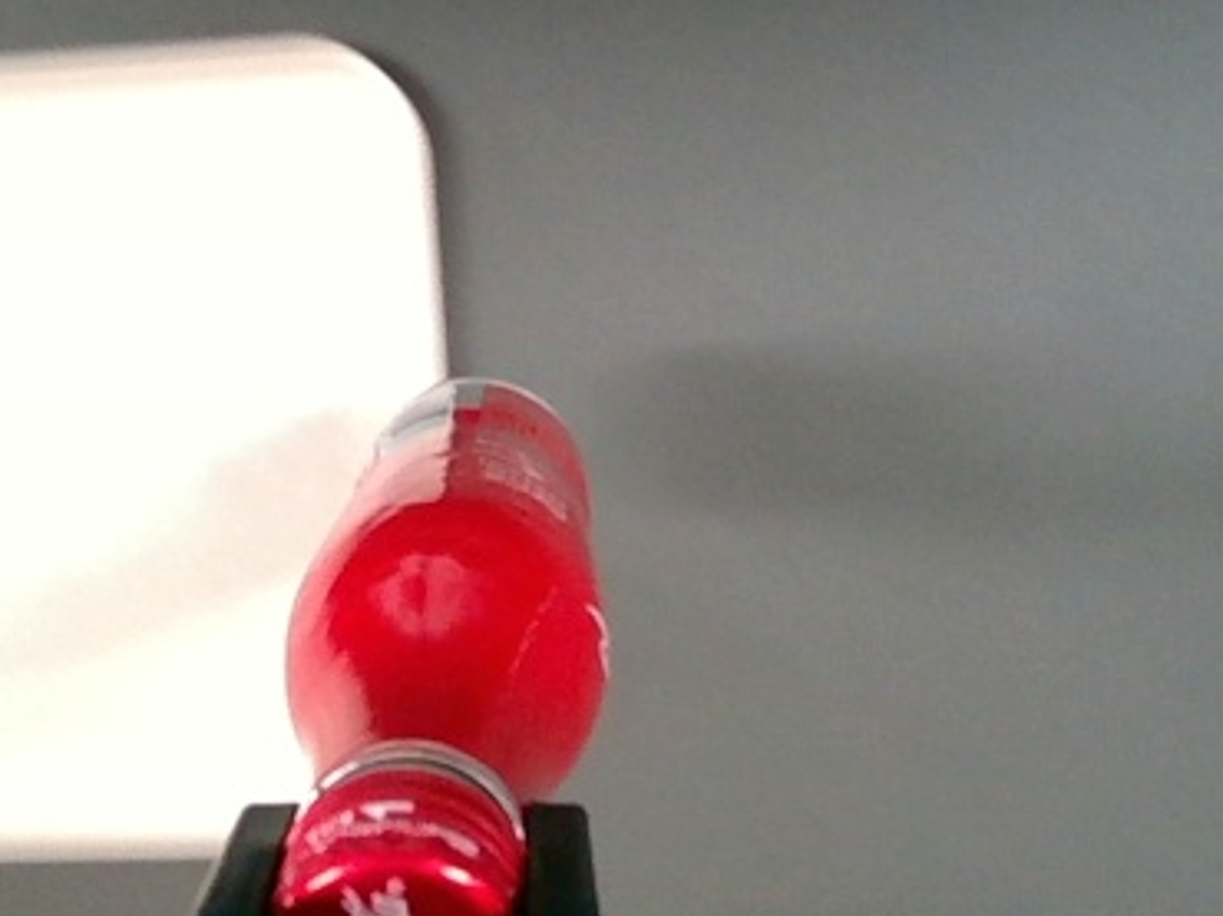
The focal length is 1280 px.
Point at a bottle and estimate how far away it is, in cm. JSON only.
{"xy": [447, 623], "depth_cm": 16.5}
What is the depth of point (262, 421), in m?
0.41
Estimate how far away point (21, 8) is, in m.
0.39
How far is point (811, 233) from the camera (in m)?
0.39
